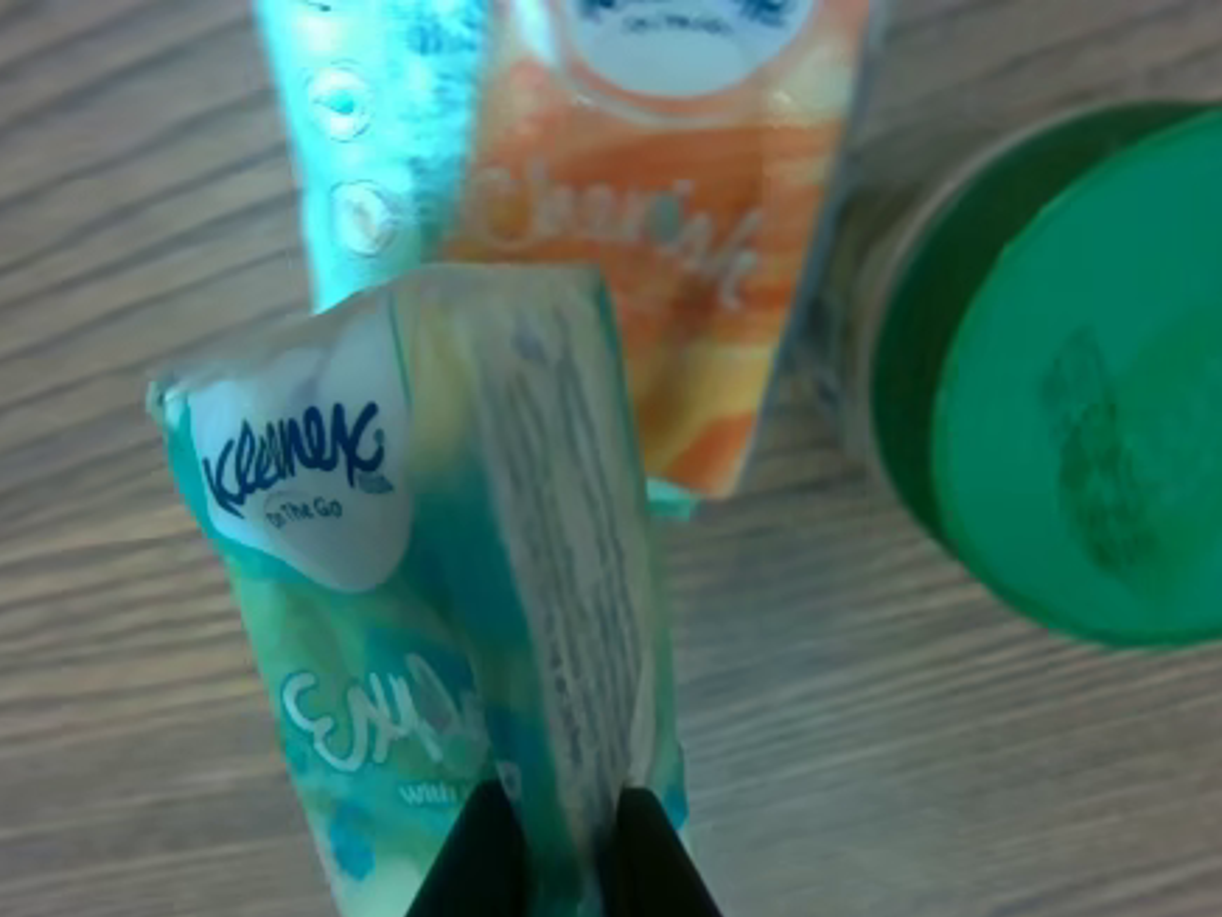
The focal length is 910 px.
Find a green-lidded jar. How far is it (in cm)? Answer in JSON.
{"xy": [1164, 365], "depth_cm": 10.5}
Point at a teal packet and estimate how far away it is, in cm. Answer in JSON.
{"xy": [404, 444], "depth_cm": 7.9}
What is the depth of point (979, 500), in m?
0.110
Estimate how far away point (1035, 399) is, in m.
0.106
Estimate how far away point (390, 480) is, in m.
0.081
